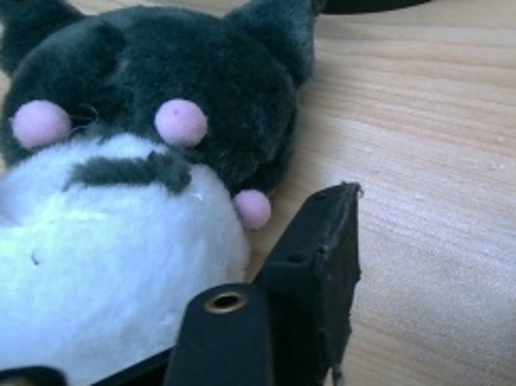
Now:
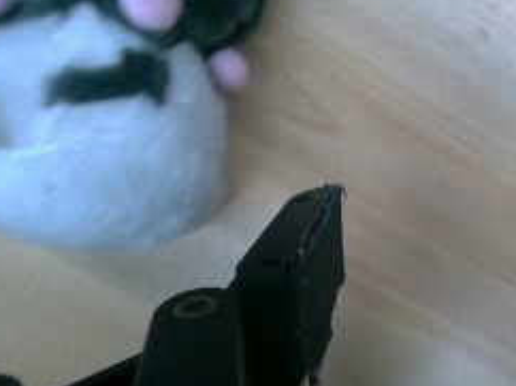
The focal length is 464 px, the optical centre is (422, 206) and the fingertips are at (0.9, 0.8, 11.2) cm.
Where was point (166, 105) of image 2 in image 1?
[179, 196]
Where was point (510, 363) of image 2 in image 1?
out of view
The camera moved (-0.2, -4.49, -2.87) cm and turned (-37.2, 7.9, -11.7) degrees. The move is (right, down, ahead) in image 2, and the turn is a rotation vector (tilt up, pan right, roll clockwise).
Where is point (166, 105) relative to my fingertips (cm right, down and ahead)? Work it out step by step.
Same point in image 1: (179, 196)
Lens distortion: small
With the camera's turn undone = (179, 196) rotated by (37.2, -7.9, 11.7) degrees = (33, -278)
Parallax in y = -278 - 105 = -383 px
Pixels from centre = -278 - 206 = -484 px
Depth = (focal length · move down - pixels from centre · move ahead) / parallax = (464 · (-4.49) - (-484) · (-2.87)) / (-383) = (-2083.36 - 1389.08) / (-383) = -3472.44 / (-383) = 9.1 cm
Right of the camera = (x - centre x) · depth / focal length = (166 - 422) · 9.1 / 464 = -5.0 cm
Down from the camera = (y - centre y) · depth / focal length = (105 - 206) · 9.1 / 464 = -2.0 cm
From the fingertips = (right, down, depth) - fingertips = (-5.0, -2.0, 9.1) - (0.9, 0.8, 11.2) = (-5.9, -2.8, -2.1) cm
If I closed now, would that point be between the fingertips? no
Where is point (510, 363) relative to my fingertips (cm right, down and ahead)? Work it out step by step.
Same point in image 1: out of view, so can't triangulate
Depth by eye ≈ 15.3 cm
Right of the camera = (x - centre x) · depth / focal length = (510 - 422) · 15.3 / 464 = 2.9 cm
Down from the camera = (y - centre y) · depth / focal length = (363 - 206) · 15.3 / 464 = 5.2 cm
From the fingertips = (right, down, depth) - fingertips = (2.9, 5.2, 15.3) - (0.9, 0.8, 11.2) = (2.0, 4.4, 4.1) cm
If I closed now, would that point be between the fingertips? no
